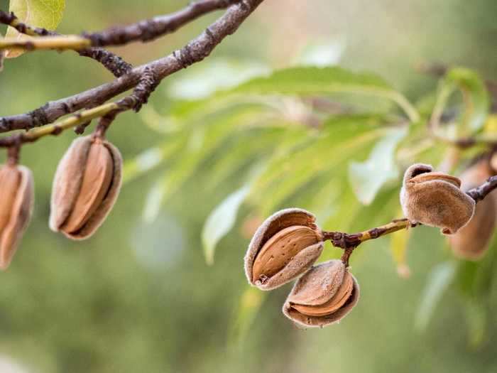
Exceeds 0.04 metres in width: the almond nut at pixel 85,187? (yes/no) no
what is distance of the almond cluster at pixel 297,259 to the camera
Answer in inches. The almond cluster at pixel 297,259 sits about 12.9 inches away.
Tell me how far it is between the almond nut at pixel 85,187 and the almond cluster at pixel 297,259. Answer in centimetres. ~8.5 centimetres
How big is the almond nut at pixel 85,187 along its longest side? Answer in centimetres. Roughly 3.7 centimetres.
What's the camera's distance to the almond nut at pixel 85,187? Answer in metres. 0.362 metres, roughly.
